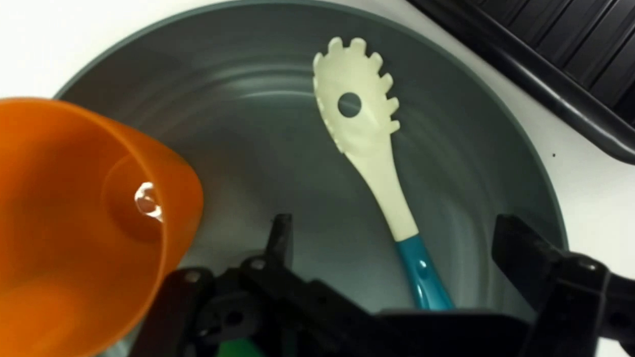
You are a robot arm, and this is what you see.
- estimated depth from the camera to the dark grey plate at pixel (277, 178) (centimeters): 18.8
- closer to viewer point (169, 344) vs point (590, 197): point (169, 344)
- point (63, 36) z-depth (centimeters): 19.1
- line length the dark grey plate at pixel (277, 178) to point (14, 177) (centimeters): 10.2
